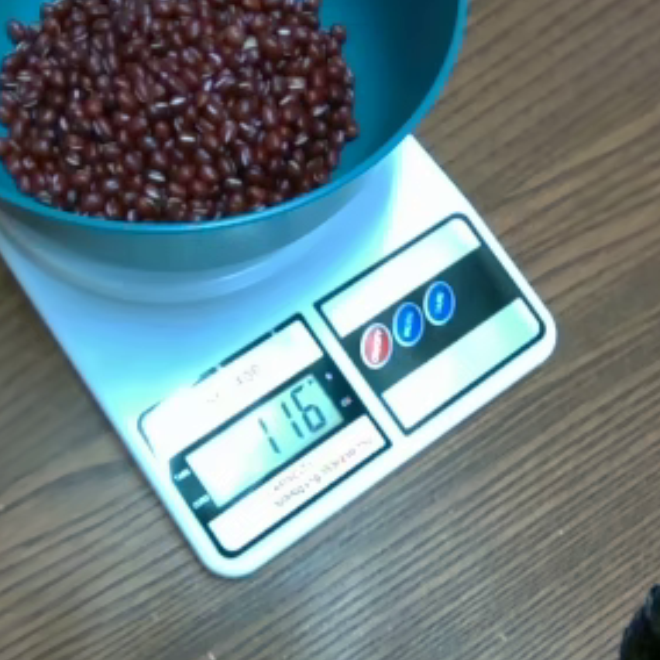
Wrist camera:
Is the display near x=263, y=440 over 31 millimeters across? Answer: No
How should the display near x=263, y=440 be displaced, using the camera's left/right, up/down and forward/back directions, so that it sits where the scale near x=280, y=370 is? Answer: 5 millimeters to the right / 23 millimeters up / 5 millimeters forward
